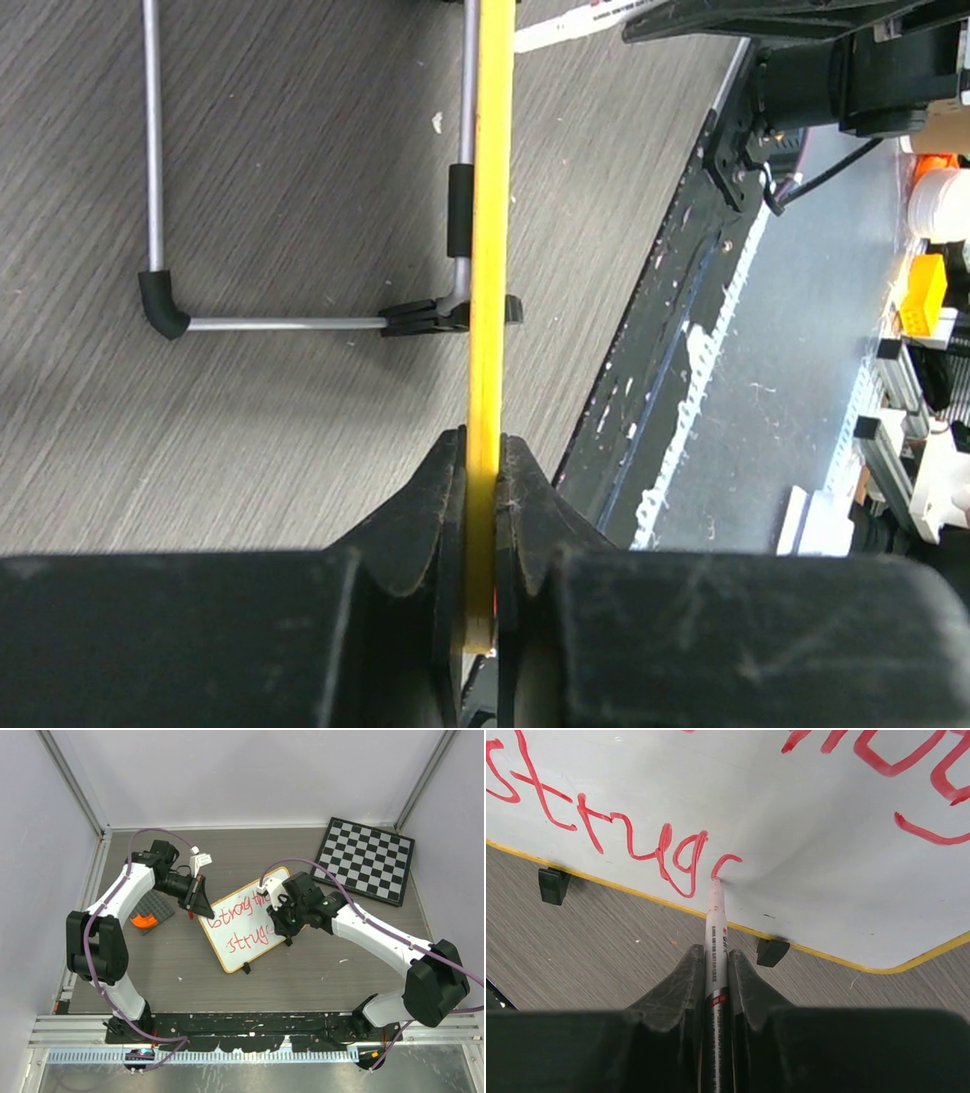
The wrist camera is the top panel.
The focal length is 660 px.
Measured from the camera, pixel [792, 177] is 59.7 cm away.
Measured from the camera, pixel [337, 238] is 29.0 cm away.
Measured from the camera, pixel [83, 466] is 23.0 cm away.
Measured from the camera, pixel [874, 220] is 77.9 cm away.
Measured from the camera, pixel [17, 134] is 20.7 cm away.
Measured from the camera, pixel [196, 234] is 24.8 cm away.
